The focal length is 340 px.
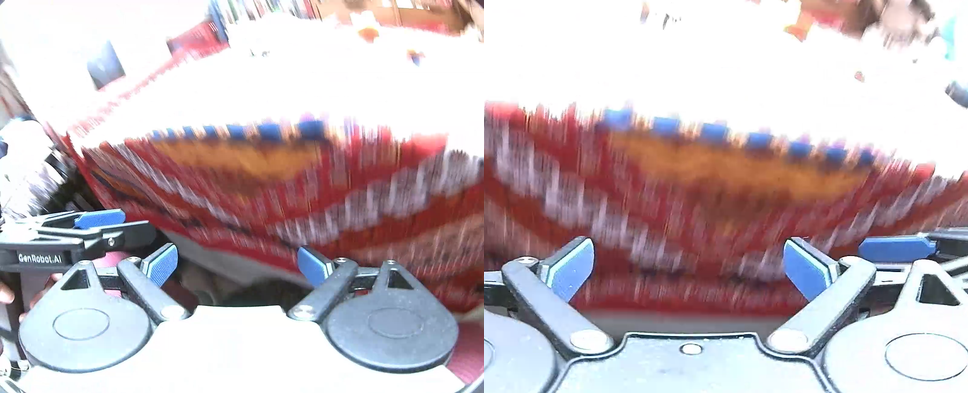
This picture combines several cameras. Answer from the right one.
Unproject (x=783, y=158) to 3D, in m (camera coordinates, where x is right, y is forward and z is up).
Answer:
(0.041, 0.241, 0.027)

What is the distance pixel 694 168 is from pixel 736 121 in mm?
44

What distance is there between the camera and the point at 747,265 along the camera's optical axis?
31.4 cm

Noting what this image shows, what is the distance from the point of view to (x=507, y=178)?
208 millimetres

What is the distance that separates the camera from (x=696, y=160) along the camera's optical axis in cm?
22.9

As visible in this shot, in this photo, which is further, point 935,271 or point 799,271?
point 799,271

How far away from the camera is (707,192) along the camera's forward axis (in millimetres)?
247

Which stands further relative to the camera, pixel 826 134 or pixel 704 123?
pixel 826 134

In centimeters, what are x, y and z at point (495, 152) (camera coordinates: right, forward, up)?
(-15.6, 19.3, 2.7)

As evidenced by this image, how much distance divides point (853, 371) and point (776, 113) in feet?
0.753

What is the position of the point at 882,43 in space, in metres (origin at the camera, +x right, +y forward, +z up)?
(0.383, 0.692, 0.348)

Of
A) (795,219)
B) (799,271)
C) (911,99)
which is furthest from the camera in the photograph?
(911,99)

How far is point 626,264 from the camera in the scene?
285mm

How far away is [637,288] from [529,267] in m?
0.233

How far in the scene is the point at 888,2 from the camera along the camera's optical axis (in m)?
0.641

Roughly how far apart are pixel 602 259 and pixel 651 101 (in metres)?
0.140

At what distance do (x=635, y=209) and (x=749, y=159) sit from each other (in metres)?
0.091

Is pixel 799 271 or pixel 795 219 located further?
pixel 795 219

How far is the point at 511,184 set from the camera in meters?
0.211

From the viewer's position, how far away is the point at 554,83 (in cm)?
20.8

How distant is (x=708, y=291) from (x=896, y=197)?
201 mm

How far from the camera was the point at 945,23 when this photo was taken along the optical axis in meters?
0.565

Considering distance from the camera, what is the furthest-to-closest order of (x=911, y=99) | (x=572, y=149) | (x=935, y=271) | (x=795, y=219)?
(x=911, y=99), (x=795, y=219), (x=572, y=149), (x=935, y=271)
